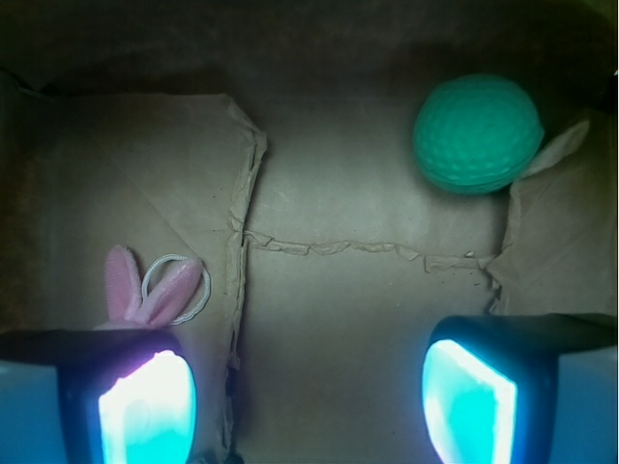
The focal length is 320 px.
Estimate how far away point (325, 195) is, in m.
0.132
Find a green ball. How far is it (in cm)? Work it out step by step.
Position in the image: (478, 134)
Edges: (449, 189), (504, 79)
Size in the image = √((504 − 449)² + (189 − 79)²) = 123 px
Actual size ≈ 3.8 cm
Distance = focal length × actual size ÷ size in the image = 320 × 3.8 ÷ 123 = 9.9 cm
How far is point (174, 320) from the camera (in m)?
0.130
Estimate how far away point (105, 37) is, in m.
0.107
